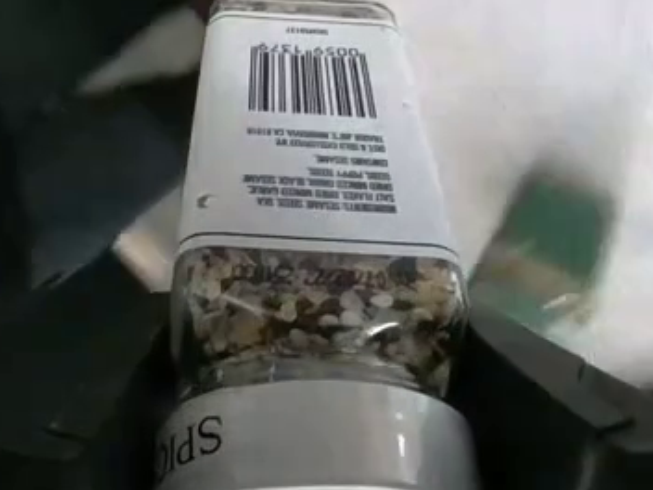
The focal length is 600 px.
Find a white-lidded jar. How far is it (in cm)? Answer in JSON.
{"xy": [316, 451], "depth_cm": 5.8}
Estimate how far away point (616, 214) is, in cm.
27.8
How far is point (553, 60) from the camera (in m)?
0.262
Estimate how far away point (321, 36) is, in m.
0.121
